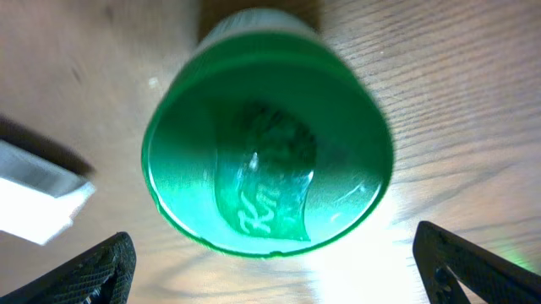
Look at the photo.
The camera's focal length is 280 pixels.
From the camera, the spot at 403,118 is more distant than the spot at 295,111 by 3 in.
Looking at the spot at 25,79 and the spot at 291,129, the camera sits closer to the spot at 291,129.
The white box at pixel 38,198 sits 6 in from the camera.
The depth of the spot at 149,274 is 9 in.
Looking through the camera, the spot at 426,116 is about 6 in away.
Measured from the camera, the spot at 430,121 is 6 in away.
